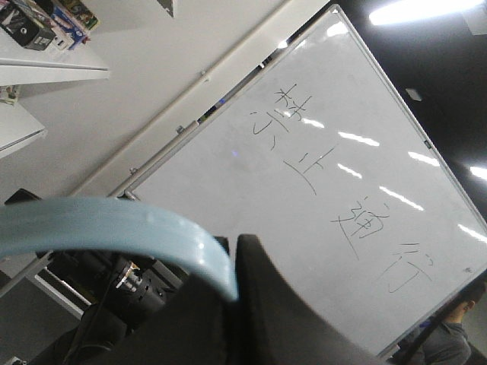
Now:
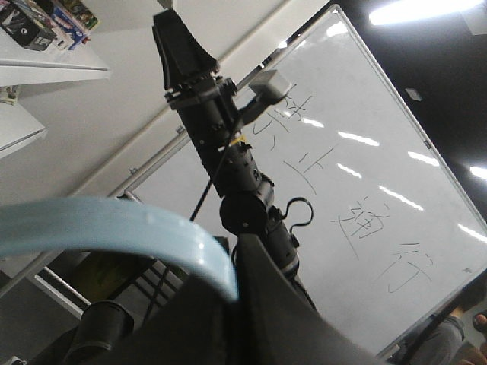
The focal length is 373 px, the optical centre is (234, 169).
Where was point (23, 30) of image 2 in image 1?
[23, 30]
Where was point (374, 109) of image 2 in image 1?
[374, 109]
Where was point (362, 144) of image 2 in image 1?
[362, 144]
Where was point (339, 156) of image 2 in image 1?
[339, 156]
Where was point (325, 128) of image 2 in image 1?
[325, 128]
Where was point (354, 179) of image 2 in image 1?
[354, 179]
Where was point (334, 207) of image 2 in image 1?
[334, 207]
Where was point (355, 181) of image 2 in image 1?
[355, 181]
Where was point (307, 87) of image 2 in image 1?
[307, 87]
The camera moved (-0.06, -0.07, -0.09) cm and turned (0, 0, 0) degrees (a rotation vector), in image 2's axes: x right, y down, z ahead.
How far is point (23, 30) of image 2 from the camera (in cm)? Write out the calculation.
Match in image 1: (23, 30)
Lens distortion: small
With the camera's turn undone = (23, 30) rotated by (0, 0, 0) degrees = (23, 30)
Parallax in x = 23 − 23 = 0 px, too small to triangulate
Depth by eye ≈ 58.4 cm
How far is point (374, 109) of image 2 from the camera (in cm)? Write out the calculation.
Match in image 1: (374, 109)
Lens distortion: small
With the camera's turn undone = (374, 109) rotated by (0, 0, 0) degrees = (374, 109)
Parallax in x = 374 − 374 = 0 px, too small to triangulate
Depth by eye ≈ 124.6 cm
